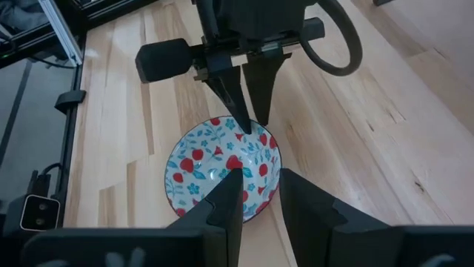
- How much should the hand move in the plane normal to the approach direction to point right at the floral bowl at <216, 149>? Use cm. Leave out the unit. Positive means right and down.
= -3.5, 6.0
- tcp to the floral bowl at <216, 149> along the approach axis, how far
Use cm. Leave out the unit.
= 16.3
